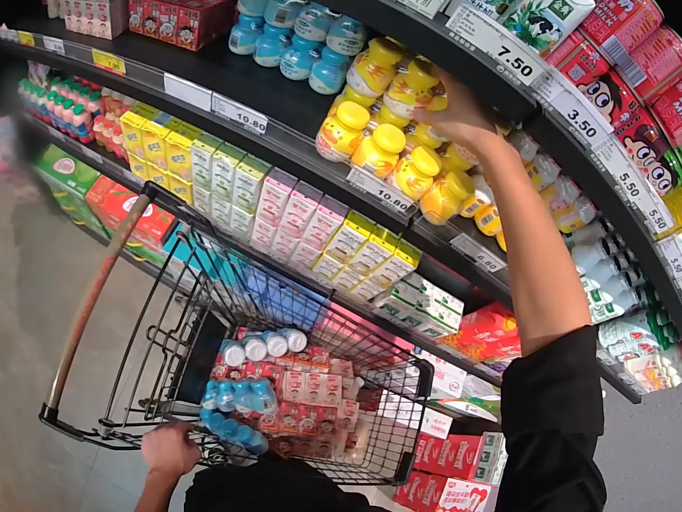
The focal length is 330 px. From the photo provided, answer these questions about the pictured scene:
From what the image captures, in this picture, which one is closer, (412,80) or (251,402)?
(412,80)

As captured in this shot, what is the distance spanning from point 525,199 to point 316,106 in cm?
36.3

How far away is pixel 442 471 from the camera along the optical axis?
3.298 ft

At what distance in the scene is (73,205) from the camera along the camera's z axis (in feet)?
2.933

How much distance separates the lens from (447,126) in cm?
32.7

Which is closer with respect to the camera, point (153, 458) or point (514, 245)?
point (514, 245)

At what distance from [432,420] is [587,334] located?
3.630 feet

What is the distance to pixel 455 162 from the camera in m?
0.423

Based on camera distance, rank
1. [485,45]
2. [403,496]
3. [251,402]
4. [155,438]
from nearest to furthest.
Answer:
[485,45] → [155,438] → [251,402] → [403,496]

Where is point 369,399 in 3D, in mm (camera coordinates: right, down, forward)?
(122, 607, 1284)

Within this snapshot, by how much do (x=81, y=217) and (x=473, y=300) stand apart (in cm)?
134.4

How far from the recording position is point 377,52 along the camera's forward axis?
1.137 ft

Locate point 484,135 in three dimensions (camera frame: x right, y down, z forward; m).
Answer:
(0.146, -0.126, 0.295)

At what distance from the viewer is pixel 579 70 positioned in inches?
7.49

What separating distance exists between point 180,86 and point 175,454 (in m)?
0.560

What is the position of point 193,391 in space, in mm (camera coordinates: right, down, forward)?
(-366, 328, 690)

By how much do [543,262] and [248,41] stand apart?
1.740ft

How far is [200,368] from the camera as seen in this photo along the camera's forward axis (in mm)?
707

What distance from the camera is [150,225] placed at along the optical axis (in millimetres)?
833

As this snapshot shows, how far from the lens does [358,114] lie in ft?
1.266

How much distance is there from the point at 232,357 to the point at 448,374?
67.4 centimetres

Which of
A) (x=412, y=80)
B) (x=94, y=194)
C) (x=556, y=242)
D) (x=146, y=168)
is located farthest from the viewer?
(x=94, y=194)

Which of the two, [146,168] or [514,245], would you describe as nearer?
[514,245]
